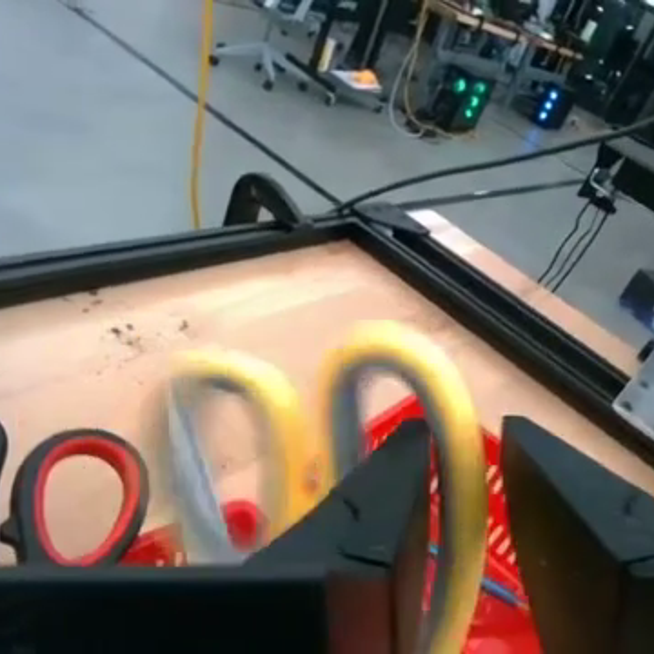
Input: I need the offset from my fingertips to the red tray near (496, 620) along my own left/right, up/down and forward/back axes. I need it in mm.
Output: 34mm right, 174mm down and 124mm forward
